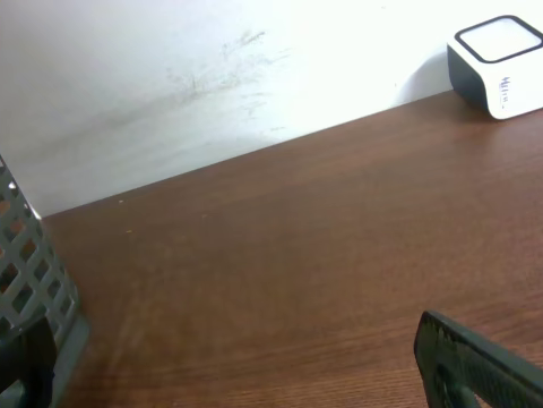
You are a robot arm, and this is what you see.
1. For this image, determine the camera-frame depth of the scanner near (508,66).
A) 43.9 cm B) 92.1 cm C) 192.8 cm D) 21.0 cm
A)
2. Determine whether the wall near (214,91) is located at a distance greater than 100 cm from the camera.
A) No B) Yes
A)
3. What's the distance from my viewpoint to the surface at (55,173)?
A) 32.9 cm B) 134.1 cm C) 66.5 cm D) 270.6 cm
C)
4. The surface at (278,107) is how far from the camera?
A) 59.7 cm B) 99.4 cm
A)
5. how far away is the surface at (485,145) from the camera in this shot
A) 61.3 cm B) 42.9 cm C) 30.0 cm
B)
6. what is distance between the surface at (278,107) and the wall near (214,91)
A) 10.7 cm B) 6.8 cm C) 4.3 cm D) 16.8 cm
A)
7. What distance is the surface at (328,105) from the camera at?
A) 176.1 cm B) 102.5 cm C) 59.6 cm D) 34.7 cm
C)
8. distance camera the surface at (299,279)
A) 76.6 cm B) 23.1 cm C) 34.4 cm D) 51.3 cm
C)
